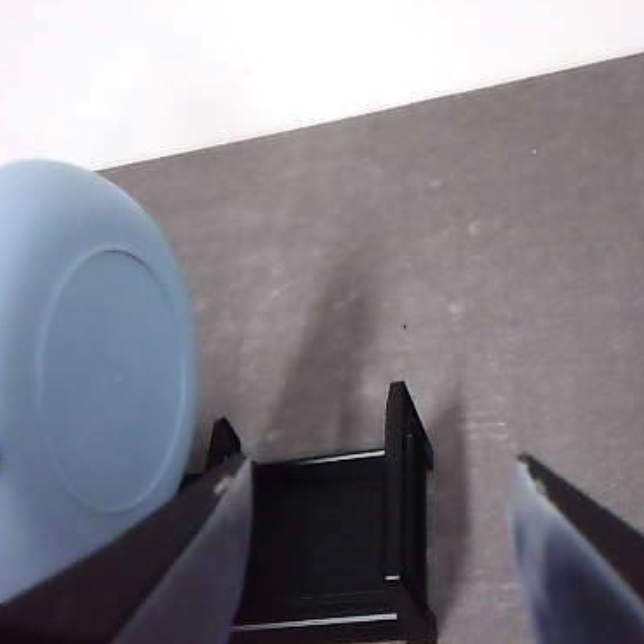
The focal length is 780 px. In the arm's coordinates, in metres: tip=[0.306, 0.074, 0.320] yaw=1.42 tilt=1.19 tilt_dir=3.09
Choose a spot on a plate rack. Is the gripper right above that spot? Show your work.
Plate rack: at (336, 543)
Where the gripper would land: below the picture
Offset right in the picture ≈ -0.095 m
Offset up in the picture ≈ 0.167 m
Picture right, in the arm's axes = (cos(yaw), sin(yaw)) = (cos(1.42), sin(1.42)) = (0.150, 0.989)
Picture up, in the arm's axes = (-sin(yaw), cos(yaw)) = (-0.989, 0.150)
Move = offset right · picture right + offset up · picture up = -0.095 · (0.150, 0.989) + 0.167 · (-0.989, 0.150) = (-0.179, -0.069) m
New position = tip + move = (0.306, 0.074) + (-0.179, -0.069) = (0.127, 0.005) m
Length of the move = √((-0.179)² + (-0.069)²) = 0.192 m
Lined up (within 0.02 m)? 0.192 ≥ 0.02, so no
